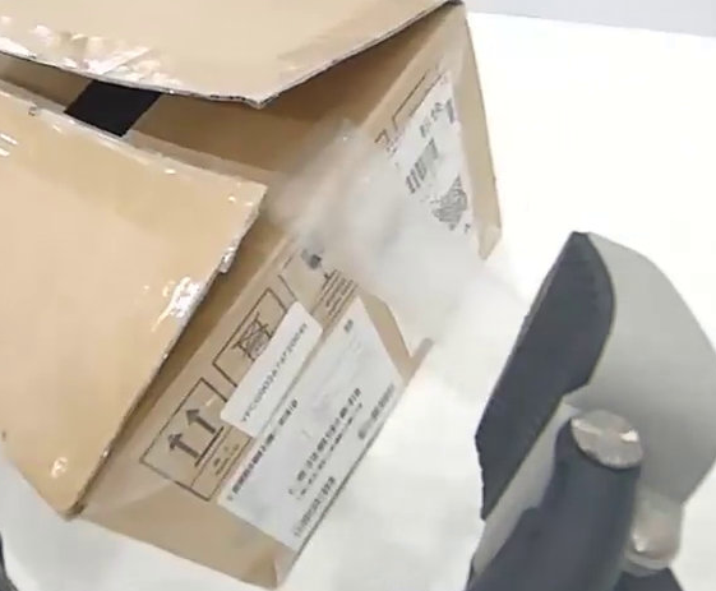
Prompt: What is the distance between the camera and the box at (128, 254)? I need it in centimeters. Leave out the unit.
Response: 20.4

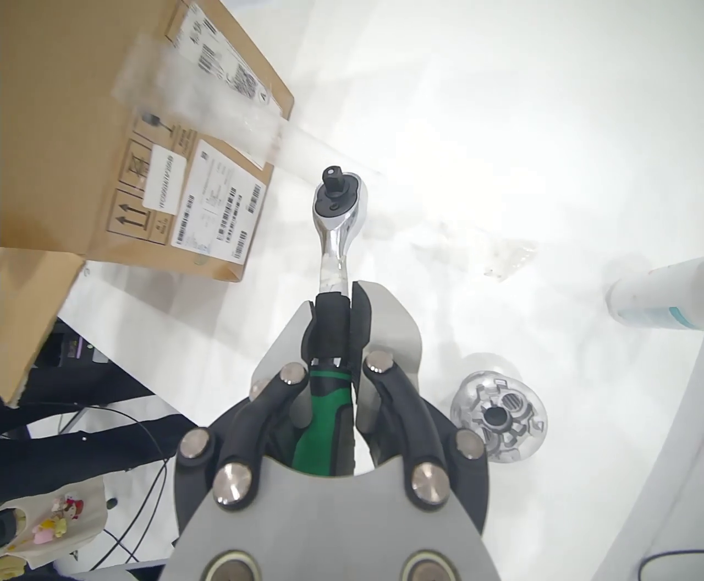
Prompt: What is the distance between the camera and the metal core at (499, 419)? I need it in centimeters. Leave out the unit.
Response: 17.4

